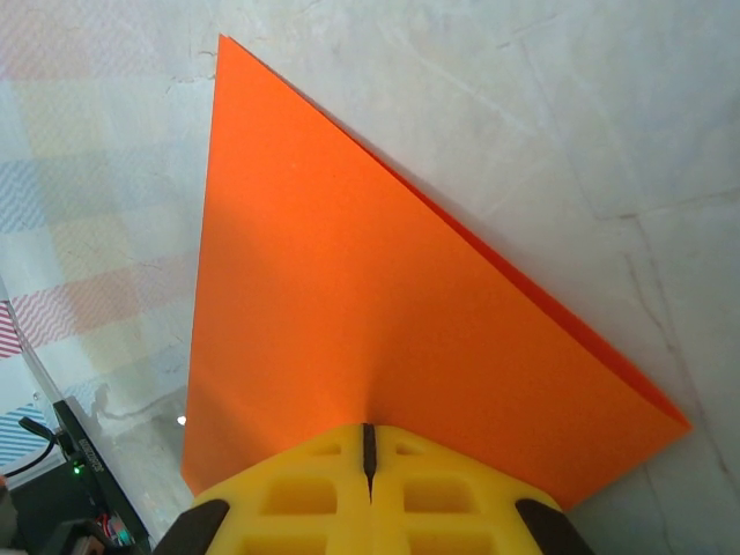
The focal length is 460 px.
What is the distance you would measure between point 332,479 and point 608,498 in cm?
3.9

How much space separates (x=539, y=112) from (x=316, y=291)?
0.055 metres

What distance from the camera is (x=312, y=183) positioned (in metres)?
0.082

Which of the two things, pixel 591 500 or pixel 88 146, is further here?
pixel 88 146

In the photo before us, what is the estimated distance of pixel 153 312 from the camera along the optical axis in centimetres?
17.0

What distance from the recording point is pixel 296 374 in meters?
0.108

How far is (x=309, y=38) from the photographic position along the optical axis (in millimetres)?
72

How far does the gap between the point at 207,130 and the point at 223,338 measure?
0.192ft

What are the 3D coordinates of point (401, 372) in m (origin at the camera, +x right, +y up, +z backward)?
(0.007, -0.017, -0.081)

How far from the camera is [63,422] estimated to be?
43.7 cm

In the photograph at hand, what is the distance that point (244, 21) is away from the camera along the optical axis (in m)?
0.082

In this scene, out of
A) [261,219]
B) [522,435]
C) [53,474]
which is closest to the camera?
[522,435]

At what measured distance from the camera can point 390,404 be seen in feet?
0.283

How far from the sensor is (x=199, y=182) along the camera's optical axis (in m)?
0.113

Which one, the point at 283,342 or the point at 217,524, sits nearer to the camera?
the point at 217,524

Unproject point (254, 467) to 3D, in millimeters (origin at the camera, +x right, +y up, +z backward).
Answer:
(-17, -30, -72)

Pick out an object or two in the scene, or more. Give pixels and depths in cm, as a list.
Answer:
- paper (348, 279): 8.3 cm

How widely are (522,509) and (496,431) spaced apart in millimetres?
12
